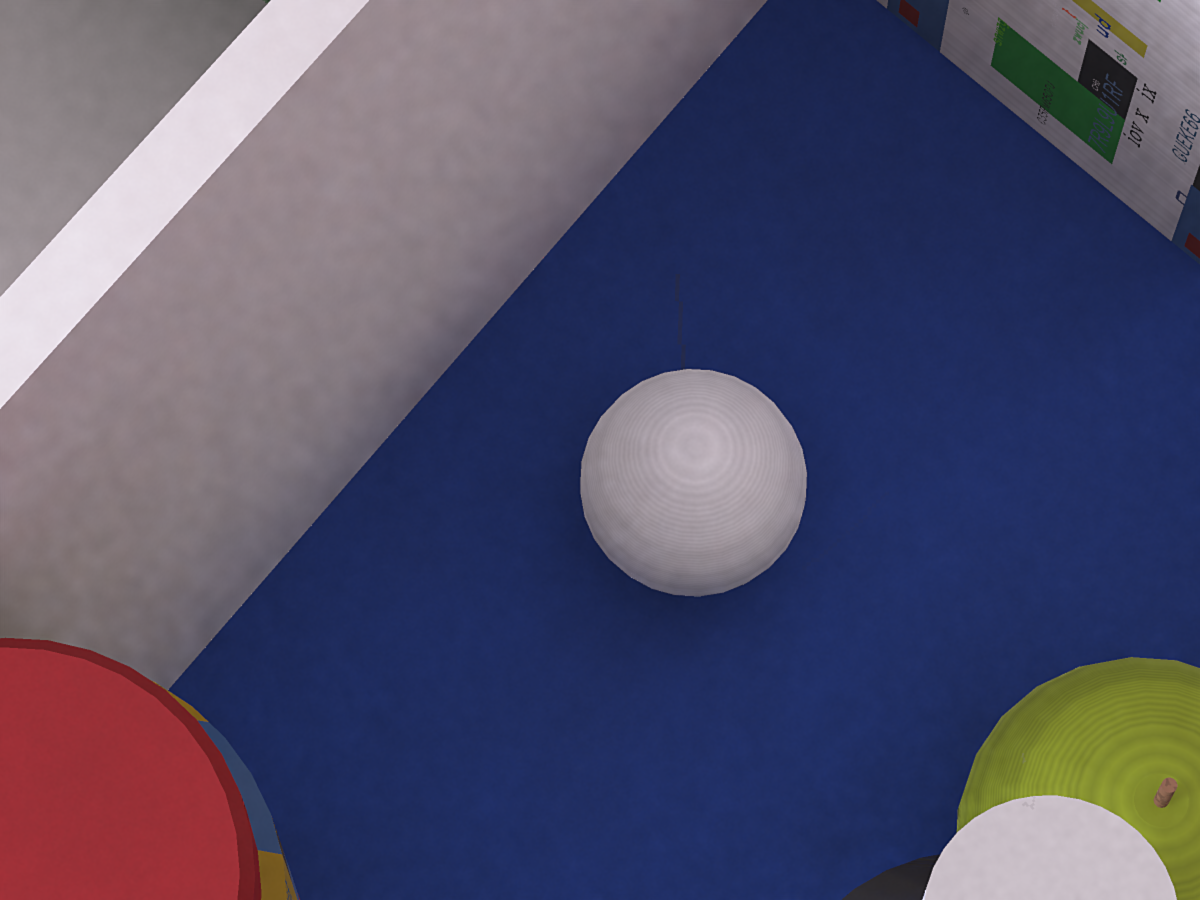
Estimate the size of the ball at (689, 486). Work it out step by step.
True size ≈ 3.9 cm
Edge pixels: (617, 564), (770, 400)
Size in the image = sqrt((770 - 617)^2 + (564 - 400)^2) = 224 px
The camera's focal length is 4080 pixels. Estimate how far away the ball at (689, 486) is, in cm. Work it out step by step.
Distance from the camera = focal length * true size / size in the image = 4080 * 3.9 / 224 = 71.0 cm
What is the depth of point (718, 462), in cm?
69.6
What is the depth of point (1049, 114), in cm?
74.7
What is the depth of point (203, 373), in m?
0.626
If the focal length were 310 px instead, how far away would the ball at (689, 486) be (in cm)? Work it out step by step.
Distance from the camera = focal length * true size / size in the image = 310 * 3.9 / 224 = 5.4 cm
